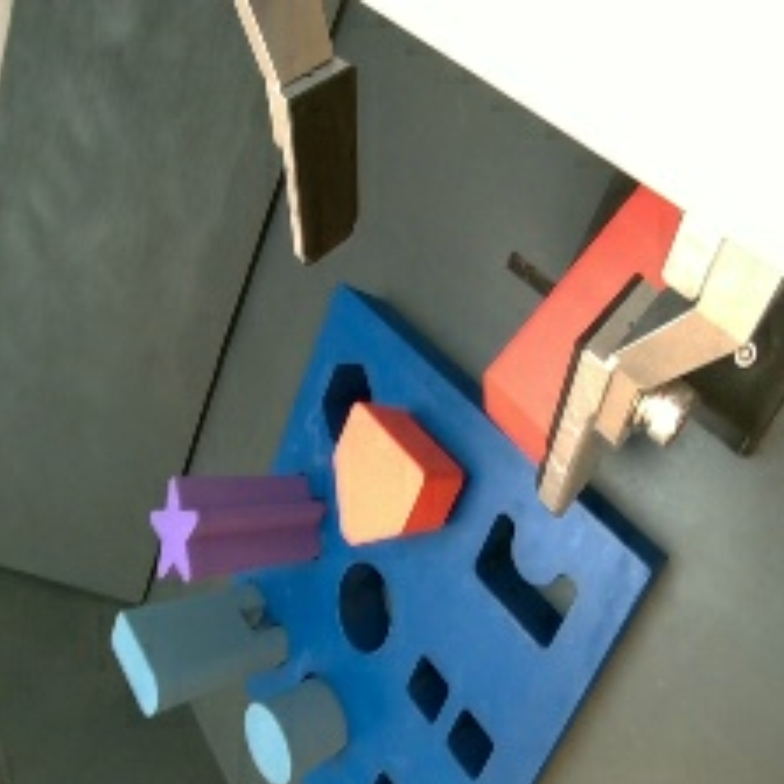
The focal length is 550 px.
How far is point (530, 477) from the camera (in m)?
0.285
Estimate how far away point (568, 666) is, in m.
0.273
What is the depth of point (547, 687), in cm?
27.9
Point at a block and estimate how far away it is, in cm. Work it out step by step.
Location: (393, 481)
Opposite edges: (338, 476), (452, 462)
Span in the image = √((452 − 338)² + (476 − 462)²) = 115 px
Physical span ≈ 6.1 cm
Depth = focal length × physical span ÷ span in the image = 550 × 6.1 ÷ 115 = 29.2 cm
